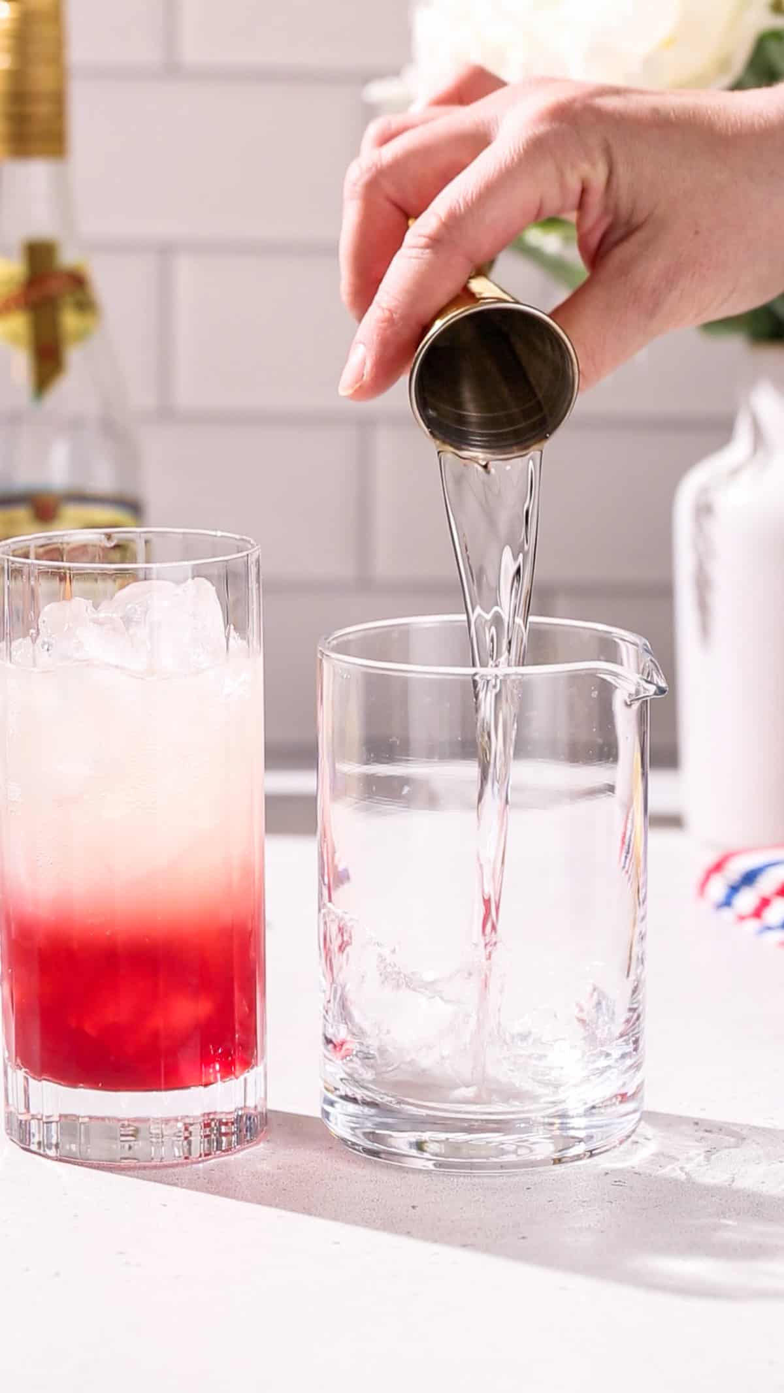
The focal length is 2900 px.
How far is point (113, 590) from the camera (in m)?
0.72
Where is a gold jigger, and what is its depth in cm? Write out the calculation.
Pixel: (492, 375)
Edges: (482, 463), (500, 288)
Size in the image = sqrt((500 - 482)^2 + (463 - 288)^2) = 176 px
True size ≈ 4.7 cm
Depth = focal length * true size / size in the image = 2900 * 4.7 / 176 = 77.4 cm
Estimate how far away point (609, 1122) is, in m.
0.74
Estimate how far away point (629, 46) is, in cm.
97.3
